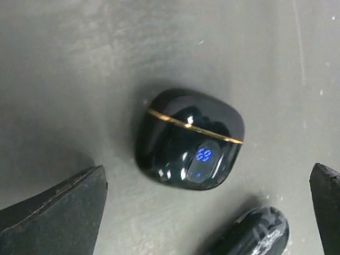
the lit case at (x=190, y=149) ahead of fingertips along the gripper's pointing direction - 1.0 centimeters.
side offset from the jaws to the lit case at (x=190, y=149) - Left by 0.7 centimeters.
